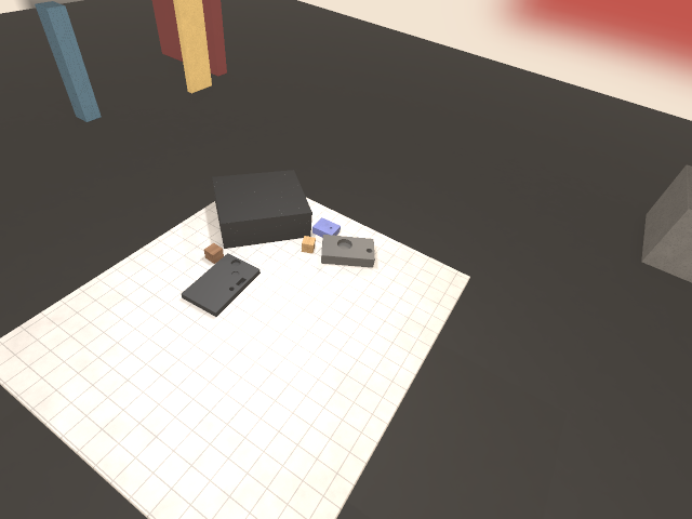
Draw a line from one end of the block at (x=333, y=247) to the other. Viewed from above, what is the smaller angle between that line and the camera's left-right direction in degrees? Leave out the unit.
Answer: 0
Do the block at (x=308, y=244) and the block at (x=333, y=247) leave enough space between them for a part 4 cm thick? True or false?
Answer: false
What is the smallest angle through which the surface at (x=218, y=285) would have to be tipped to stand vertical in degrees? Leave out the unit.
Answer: 90
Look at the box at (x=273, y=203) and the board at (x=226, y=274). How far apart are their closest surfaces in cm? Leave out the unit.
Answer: 3
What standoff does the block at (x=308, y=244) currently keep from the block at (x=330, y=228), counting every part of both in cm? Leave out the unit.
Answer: 4
